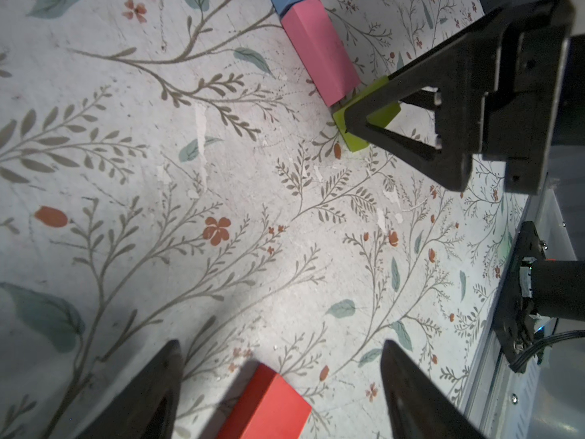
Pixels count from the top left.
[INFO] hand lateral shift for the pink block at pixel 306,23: right 1.6 centimeters
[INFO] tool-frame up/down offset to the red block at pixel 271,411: down 4.3 centimeters
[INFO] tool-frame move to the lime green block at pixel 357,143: right 5.5 centimeters, up 3.5 centimeters and forward 12.7 centimeters
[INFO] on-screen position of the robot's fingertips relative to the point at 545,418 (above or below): above
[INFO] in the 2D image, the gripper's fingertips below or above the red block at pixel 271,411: above
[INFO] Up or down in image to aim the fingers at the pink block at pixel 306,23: up
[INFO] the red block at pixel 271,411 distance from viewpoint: 11.9 centimeters
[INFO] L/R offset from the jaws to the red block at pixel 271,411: left 0.4 centimeters
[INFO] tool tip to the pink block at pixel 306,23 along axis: 13.5 centimeters
